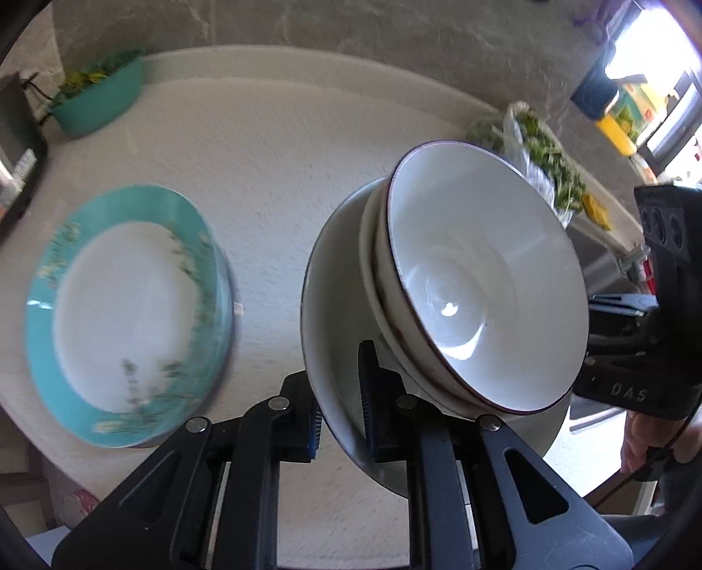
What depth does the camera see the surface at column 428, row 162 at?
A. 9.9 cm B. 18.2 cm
A
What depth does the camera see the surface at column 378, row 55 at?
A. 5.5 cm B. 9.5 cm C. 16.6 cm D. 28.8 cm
D
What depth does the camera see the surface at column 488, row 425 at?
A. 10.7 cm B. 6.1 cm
B
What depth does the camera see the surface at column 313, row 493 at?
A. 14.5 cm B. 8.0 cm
A
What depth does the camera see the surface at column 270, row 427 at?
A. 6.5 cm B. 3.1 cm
A
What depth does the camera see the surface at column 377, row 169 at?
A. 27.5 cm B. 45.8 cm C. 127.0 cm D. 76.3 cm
A
